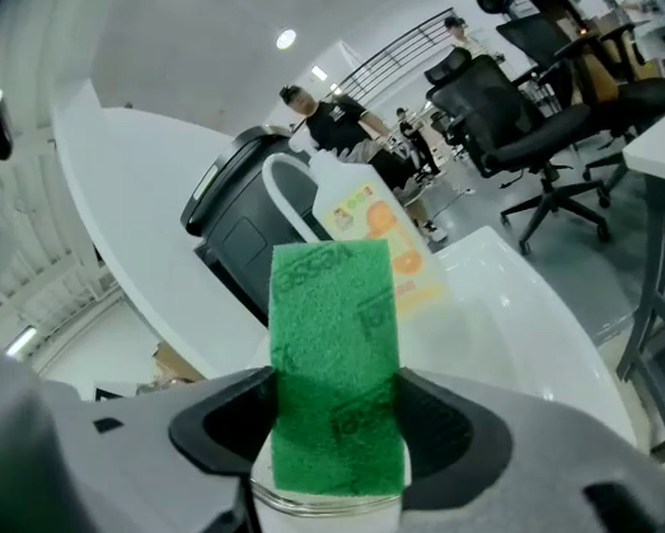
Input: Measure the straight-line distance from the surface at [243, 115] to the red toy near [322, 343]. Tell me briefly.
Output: This photo doesn't show any red toy.
